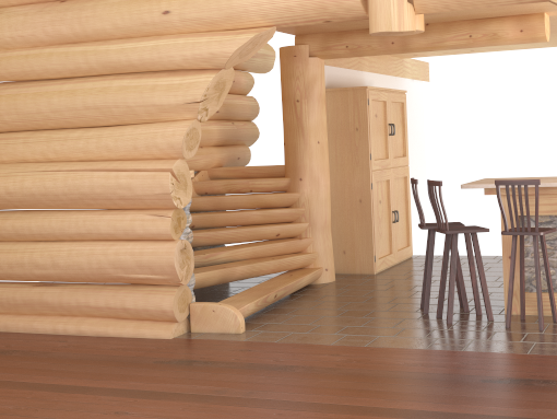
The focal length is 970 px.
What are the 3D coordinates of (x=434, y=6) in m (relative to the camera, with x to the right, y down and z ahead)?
(1.26, -1.65, 7.79)

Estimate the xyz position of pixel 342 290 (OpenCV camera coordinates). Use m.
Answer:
(0.74, 0.93, 11.26)

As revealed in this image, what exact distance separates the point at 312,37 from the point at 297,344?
15.0ft

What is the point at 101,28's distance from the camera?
8952 millimetres

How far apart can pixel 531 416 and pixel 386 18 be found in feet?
11.1

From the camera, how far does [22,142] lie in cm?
952

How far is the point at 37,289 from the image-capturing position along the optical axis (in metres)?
9.52

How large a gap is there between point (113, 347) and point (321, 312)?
2299 millimetres

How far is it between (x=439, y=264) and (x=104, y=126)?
223 inches

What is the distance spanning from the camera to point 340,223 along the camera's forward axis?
41.3ft

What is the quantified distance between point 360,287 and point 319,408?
5120 millimetres

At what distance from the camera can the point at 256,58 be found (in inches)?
526

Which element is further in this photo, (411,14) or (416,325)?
(416,325)

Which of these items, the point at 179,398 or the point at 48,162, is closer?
the point at 179,398

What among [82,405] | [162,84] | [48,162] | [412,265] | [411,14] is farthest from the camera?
[412,265]

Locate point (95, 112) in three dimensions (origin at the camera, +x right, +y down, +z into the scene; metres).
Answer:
(-1.73, -0.92, 9.13)

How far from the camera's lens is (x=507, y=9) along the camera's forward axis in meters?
10.2

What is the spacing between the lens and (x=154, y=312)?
8934 millimetres

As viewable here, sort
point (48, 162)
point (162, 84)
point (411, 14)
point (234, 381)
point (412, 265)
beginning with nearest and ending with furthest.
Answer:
point (234, 381), point (411, 14), point (162, 84), point (48, 162), point (412, 265)

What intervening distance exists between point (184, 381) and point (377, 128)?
248 inches

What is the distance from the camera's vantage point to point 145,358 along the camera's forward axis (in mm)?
8107

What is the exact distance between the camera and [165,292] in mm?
8939

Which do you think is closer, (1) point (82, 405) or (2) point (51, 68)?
(1) point (82, 405)
